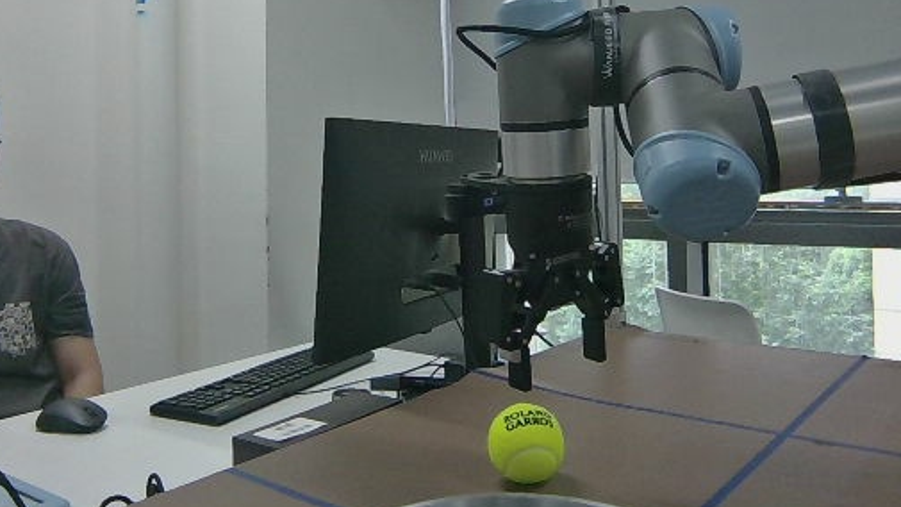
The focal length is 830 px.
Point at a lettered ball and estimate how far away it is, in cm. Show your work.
Location: (525, 434)
Opposite edges: (487, 442), (562, 442)
Size in pixels = 562 − 487 = 75 px
Real size ≈ 6.6 cm
Distance = focal length × real size ÷ size in pixels = 830 × 6.6 ÷ 75 = 73.0 cm
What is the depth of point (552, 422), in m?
0.735
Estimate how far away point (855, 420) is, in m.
0.888
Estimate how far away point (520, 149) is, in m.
0.670
